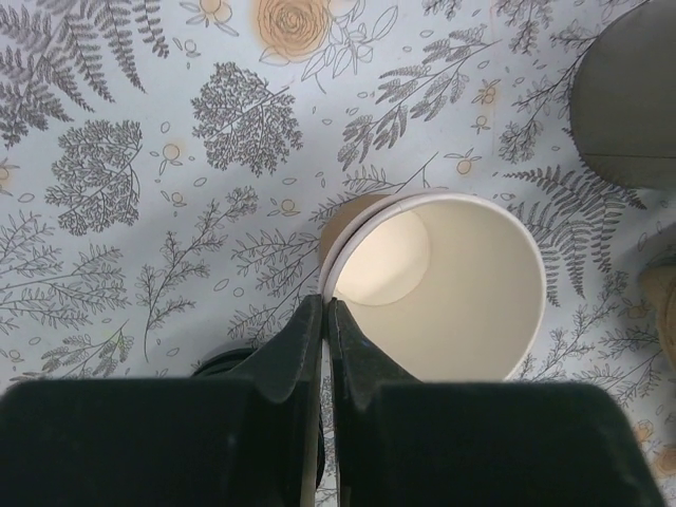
Q1. Estimate the left/right move needed to align the gripper with the lidless tan paper cup @ x=435, y=269. In cm, please. Roughly is fine.
A1. right 6 centimeters

Q2. Camera distance of the lidless tan paper cup @ x=435, y=269, in cm? Roughly is fine.
A2. 22 centimeters

